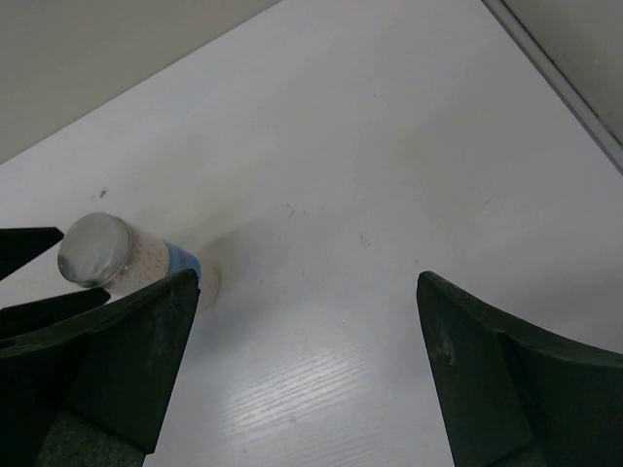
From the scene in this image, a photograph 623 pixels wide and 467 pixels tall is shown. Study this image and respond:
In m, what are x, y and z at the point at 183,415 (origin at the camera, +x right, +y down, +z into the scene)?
(-0.140, 0.189, 0.386)

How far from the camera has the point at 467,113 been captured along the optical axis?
1.296 feet

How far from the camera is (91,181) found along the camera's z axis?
0.519 metres

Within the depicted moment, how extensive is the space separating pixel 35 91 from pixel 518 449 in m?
0.643

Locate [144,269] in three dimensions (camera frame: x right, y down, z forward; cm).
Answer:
(-14.2, 3.2, 30.8)

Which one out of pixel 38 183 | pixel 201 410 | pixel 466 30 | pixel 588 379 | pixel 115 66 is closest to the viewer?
pixel 588 379

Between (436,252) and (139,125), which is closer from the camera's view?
(436,252)

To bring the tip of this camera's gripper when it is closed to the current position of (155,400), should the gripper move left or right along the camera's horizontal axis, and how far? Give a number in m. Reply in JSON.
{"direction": "left", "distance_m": 0.044}

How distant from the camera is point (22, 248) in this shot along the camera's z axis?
1.039 ft

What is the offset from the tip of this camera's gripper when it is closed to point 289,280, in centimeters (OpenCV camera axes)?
(-2.6, 3.3, 24.7)

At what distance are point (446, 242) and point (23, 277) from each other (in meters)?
0.535

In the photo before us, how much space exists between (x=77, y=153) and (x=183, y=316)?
0.525 metres

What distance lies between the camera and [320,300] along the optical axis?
15.02 inches

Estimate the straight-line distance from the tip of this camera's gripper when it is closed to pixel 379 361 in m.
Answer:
0.232

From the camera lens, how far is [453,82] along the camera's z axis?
1.345 feet

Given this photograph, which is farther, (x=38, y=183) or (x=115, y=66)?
(x=38, y=183)

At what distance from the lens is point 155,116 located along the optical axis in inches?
20.48

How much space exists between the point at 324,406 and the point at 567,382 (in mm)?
329

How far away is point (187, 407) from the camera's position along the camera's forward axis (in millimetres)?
387

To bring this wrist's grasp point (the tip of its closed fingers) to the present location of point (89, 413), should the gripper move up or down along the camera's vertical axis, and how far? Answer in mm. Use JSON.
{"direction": "down", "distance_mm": 21}

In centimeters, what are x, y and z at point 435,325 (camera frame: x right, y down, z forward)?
(3.7, 3.1, 12.3)

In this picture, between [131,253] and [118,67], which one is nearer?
[131,253]

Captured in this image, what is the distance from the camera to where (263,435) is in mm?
359

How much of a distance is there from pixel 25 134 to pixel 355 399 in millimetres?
590

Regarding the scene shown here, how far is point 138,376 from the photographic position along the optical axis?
0.105m

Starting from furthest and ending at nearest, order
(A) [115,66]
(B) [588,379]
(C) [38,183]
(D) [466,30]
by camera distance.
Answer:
(C) [38,183], (A) [115,66], (D) [466,30], (B) [588,379]

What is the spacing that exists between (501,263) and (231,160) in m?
0.318
